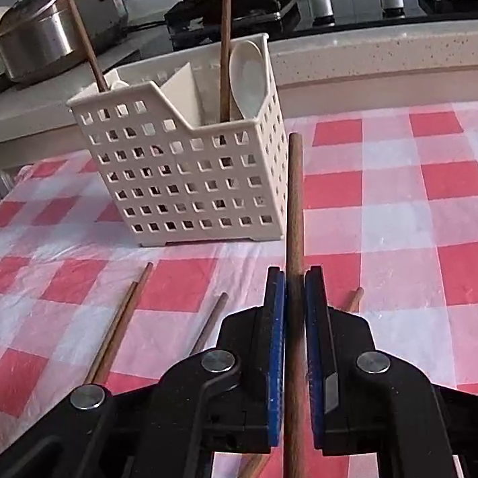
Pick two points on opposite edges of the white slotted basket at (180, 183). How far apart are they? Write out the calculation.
True size ≈ 16.5 cm
Edges: (164, 55), (200, 240)
Size in pixels = sqrt((200 - 164)^2 + (240 - 55)^2) = 188 px
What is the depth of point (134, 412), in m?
0.06
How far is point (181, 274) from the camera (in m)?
0.32
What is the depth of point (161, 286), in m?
0.32
